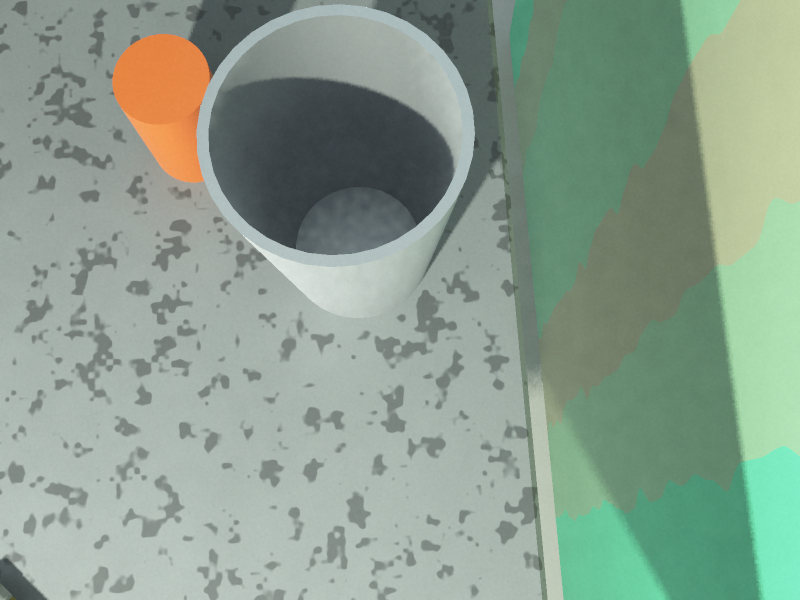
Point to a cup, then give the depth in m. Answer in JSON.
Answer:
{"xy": [338, 151], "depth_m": 0.361}

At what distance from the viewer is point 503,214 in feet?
1.278

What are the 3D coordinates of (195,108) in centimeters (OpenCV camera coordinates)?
(-6.3, -5.9, 34.2)

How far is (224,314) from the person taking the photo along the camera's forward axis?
1.258 ft

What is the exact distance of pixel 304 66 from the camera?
30.7cm

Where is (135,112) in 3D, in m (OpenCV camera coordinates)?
(-0.081, -0.058, 0.342)

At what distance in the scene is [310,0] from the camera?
40.9cm

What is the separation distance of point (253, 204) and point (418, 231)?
70mm

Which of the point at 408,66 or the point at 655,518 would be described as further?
the point at 655,518

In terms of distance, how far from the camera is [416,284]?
368 millimetres

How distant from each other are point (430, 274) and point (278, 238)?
2.34 inches

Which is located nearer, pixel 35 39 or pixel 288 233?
pixel 288 233

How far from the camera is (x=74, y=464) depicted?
373mm

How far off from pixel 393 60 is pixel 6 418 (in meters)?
0.184

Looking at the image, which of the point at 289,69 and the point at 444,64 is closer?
the point at 444,64

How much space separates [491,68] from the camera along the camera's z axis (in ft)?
1.318

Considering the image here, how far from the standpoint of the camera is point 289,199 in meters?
0.365

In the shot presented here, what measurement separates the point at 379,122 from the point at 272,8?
0.096 meters
